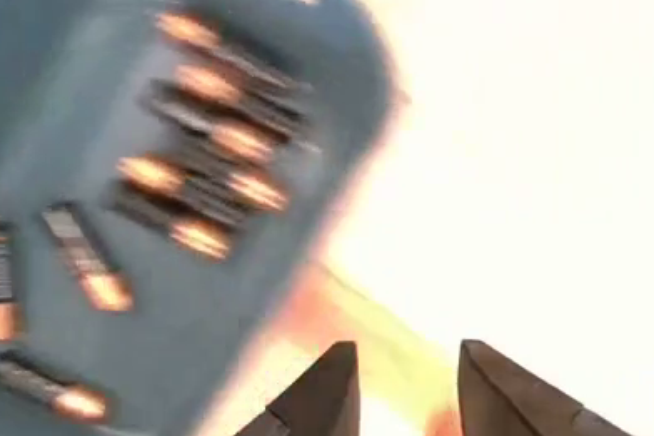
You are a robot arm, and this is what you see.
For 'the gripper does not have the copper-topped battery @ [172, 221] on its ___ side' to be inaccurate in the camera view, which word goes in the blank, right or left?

left

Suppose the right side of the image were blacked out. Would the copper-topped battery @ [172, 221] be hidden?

no

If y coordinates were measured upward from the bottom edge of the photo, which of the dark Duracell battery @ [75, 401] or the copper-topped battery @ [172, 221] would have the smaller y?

the dark Duracell battery

